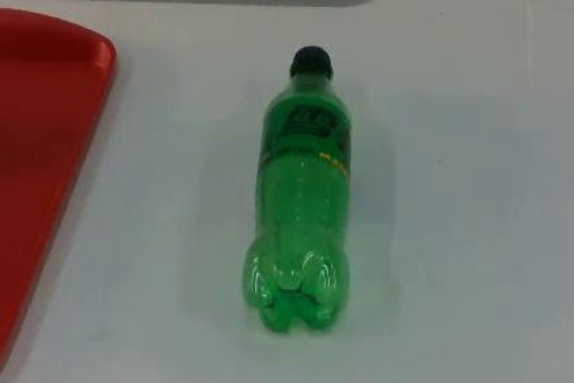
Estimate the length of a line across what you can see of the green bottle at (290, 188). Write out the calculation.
Real size: about 5.6 cm
Opposite edges: (257, 188), (349, 189)
Apparent size = sqrt((349 - 257)^2 + (189 - 188)^2) = 92 px
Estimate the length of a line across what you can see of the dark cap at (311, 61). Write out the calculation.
Real size: about 2.6 cm
Opposite edges: (294, 60), (330, 63)
Apparent size = sqrt((330 - 294)^2 + (63 - 60)^2) = 36 px
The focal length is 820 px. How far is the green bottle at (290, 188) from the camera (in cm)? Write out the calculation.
Depth = focal length * real size / apparent size = 820 * 5.6 / 92 = 49.9 cm
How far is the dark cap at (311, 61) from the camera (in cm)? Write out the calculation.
Depth = focal length * real size / apparent size = 820 * 2.6 / 36 = 59.2 cm
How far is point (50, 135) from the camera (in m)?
0.621
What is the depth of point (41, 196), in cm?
57.8
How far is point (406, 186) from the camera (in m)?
0.565
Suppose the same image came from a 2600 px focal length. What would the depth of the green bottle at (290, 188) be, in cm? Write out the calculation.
Depth = focal length * real size / apparent size = 2600 * 5.6 / 92 = 158.3 cm
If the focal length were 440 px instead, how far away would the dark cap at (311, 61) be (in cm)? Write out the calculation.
Depth = focal length * real size / apparent size = 440 * 2.6 / 36 = 31.8 cm
